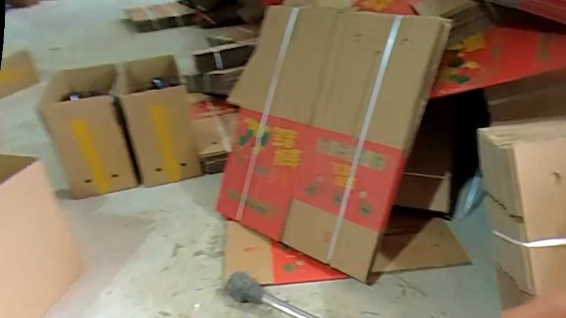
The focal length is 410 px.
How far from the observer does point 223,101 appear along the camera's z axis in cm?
174.2

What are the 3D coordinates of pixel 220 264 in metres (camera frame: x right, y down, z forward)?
(-0.162, 0.275, 1.060)

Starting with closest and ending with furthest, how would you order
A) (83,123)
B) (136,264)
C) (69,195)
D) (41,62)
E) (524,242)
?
(524,242), (136,264), (83,123), (69,195), (41,62)

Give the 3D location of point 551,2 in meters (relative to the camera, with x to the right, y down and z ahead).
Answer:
(0.524, -0.305, 0.798)

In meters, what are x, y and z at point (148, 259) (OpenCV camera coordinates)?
(-0.355, 0.265, 1.078)

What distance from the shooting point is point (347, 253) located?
3.279 feet

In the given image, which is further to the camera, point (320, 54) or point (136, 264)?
point (320, 54)

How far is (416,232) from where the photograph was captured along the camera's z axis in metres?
1.157

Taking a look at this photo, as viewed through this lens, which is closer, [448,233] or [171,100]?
[448,233]

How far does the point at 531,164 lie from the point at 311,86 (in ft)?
2.891

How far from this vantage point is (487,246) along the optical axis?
1.057 metres

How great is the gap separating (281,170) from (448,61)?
49.9cm

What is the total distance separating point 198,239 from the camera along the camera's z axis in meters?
1.144

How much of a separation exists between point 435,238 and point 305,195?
1.253 ft

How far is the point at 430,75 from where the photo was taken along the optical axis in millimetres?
907

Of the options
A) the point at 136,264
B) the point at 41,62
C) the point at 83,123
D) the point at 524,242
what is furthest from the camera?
the point at 41,62

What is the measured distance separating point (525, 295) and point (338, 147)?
19.20 inches

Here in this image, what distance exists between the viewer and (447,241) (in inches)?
43.03

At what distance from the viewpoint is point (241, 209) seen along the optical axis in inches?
45.79

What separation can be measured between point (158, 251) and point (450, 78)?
2.856 feet

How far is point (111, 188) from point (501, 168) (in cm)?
113.8

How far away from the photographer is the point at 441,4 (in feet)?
3.769

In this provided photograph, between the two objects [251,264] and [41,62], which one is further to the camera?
[41,62]
